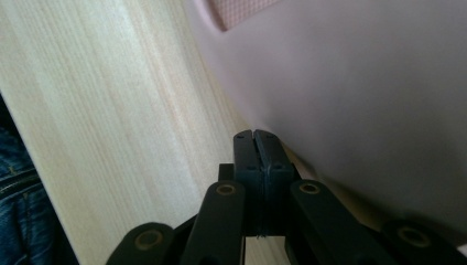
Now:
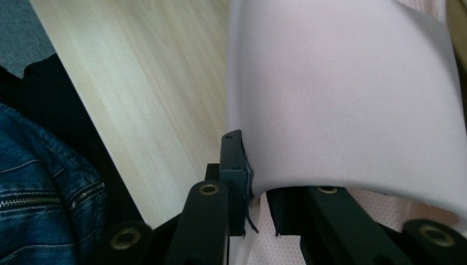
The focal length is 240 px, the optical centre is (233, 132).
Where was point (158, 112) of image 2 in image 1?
[154, 120]
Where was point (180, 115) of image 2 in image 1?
[201, 134]
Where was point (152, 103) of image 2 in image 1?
[143, 98]
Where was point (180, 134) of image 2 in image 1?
[197, 175]
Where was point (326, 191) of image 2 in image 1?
on the gripper
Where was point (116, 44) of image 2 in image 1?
out of view
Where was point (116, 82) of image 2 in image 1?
[67, 39]
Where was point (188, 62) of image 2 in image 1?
[237, 11]
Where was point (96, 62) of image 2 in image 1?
out of view
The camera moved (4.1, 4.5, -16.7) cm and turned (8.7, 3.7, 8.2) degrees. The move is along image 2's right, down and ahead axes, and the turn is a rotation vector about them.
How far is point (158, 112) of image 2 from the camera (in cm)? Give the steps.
Match in image 1: (154, 120)
Lens distortion: small
With the camera's turn undone = (154, 120) rotated by (-8.7, -3.7, -8.2) degrees = (137, 170)
Parallax in y = 170 - 112 = 58 px
Pixels from centre = 170 - 132 = 38 px
Depth = (focal length * move down - pixels from centre * move ahead) / parallax = (240 * 4.5 - 38 * (-16.7)) / 58 = (1080 - (-634.6)) / 58 = 1714.6 / 58 = 29.6 cm
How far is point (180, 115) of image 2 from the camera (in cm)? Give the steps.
Match in image 1: (201, 134)
Lens distortion: small
With the camera's turn undone = (201, 134) rotated by (-8.7, -3.7, -8.2) degrees = (188, 177)
Parallax in y = 177 - 115 = 62 px
Pixels from centre = 177 - 132 = 45 px
Depth = (focal length * move down - pixels from centre * move ahead) / parallax = (240 * 4.5 - 45 * (-16.7)) / 62 = (1080 - (-751.5)) / 62 = 1831.5 / 62 = 29.5 cm
